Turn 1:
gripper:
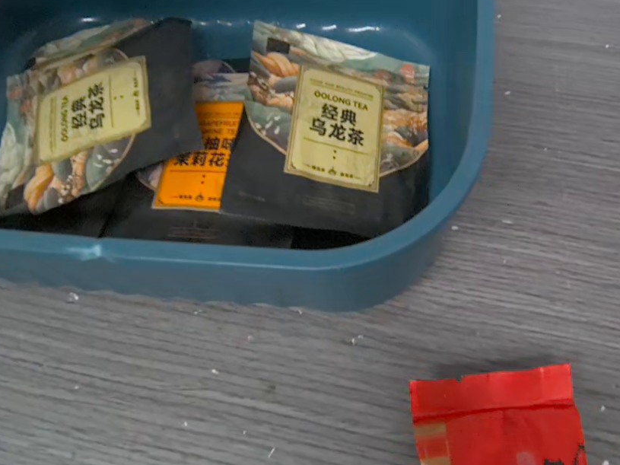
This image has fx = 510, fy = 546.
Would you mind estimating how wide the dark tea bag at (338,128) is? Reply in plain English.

I'd estimate 7.1 cm.

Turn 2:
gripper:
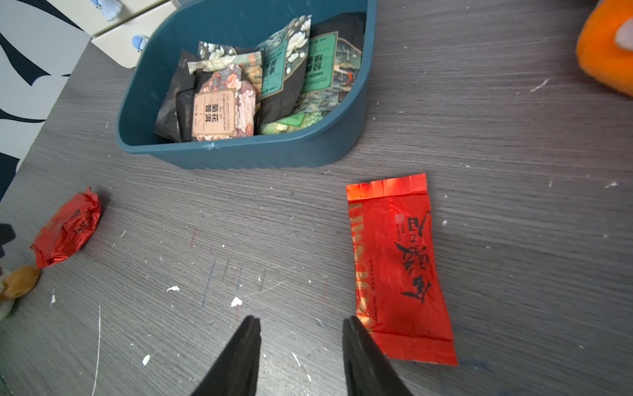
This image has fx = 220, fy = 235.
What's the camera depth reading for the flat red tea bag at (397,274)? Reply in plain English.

Its depth is about 14.1 cm.

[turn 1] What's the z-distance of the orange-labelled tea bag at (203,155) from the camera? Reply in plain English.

Maybe 19.8 cm.

